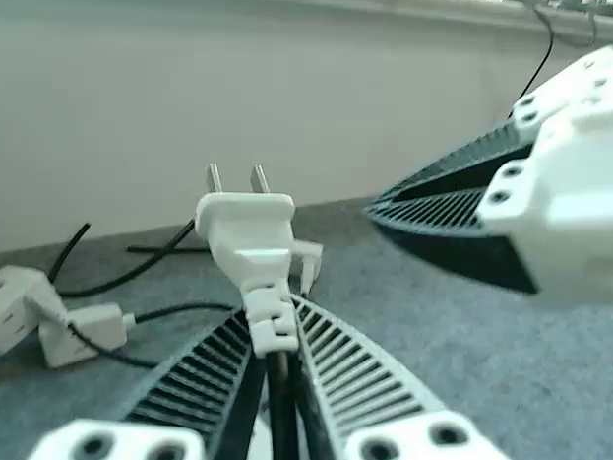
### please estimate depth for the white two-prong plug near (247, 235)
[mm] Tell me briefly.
The white two-prong plug near (247, 235) sits 123 mm from the camera.

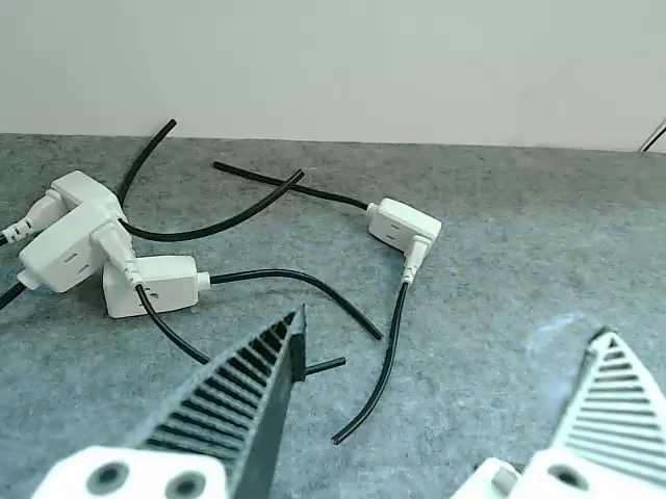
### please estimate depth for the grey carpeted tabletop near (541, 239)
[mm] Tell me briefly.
The grey carpeted tabletop near (541, 239) sits 413 mm from the camera.

